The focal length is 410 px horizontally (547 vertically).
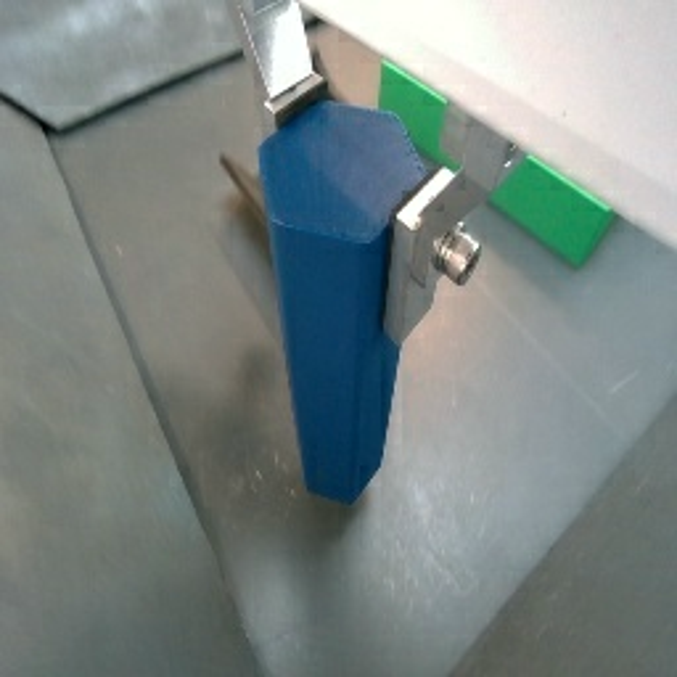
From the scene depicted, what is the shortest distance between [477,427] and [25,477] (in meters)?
0.260

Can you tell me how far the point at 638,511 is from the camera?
22.6 centimetres

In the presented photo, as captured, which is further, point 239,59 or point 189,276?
point 239,59

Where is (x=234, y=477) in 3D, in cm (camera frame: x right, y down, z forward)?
(-6.2, 6.7, 26.6)

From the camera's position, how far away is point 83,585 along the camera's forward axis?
0.596ft

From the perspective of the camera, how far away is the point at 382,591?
0.772 feet

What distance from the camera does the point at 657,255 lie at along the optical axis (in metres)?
0.349

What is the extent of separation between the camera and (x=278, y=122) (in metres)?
0.132

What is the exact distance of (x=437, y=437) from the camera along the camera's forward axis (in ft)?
0.908

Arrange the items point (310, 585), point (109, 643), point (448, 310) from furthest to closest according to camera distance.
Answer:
point (448, 310) → point (310, 585) → point (109, 643)

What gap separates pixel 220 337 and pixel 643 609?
27.7 centimetres

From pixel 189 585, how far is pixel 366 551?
0.328 feet

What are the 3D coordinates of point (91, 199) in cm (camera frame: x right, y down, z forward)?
(-22.6, -9.8, 38.7)

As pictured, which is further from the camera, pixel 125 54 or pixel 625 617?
pixel 125 54

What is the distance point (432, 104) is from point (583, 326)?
0.647 feet

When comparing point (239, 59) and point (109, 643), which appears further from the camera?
point (239, 59)

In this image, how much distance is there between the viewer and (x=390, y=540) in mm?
248

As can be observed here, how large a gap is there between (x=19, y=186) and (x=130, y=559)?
0.876 ft

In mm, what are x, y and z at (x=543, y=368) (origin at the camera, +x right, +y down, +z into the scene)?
(155, 17, 300)

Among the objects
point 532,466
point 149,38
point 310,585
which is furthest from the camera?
point 149,38

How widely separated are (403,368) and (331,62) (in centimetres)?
33.2

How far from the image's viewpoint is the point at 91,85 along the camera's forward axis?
43.8 cm

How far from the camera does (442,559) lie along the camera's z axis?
0.242m
